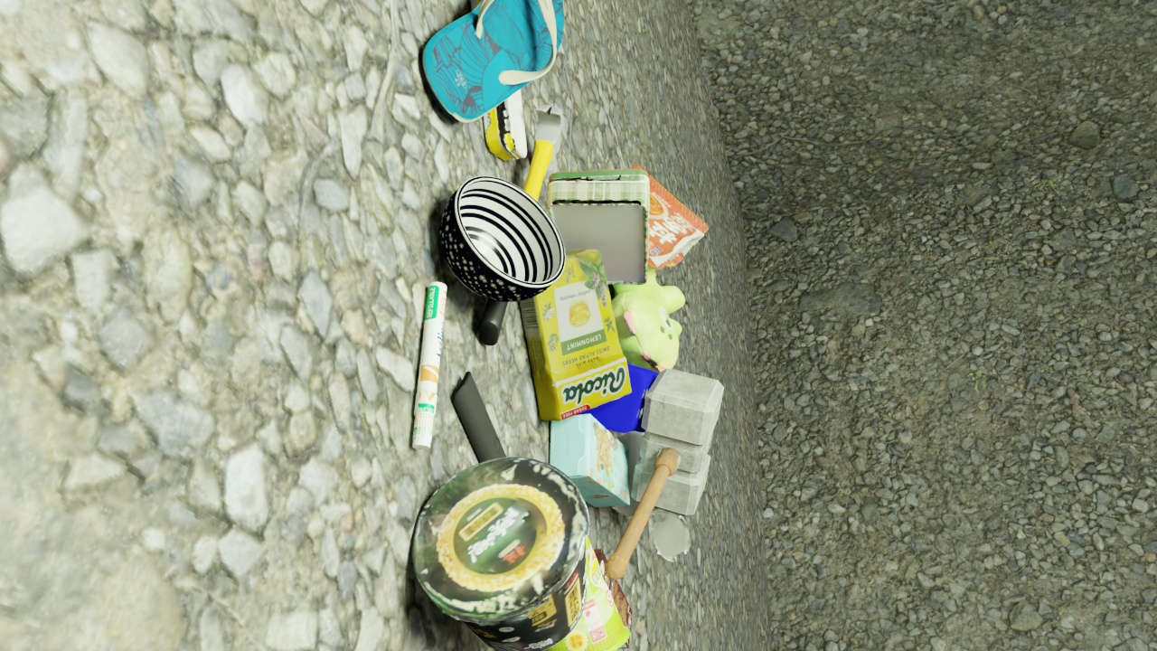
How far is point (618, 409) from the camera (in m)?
1.022
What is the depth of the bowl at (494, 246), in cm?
76.3
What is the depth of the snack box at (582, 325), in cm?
94.5
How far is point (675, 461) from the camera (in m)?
0.904
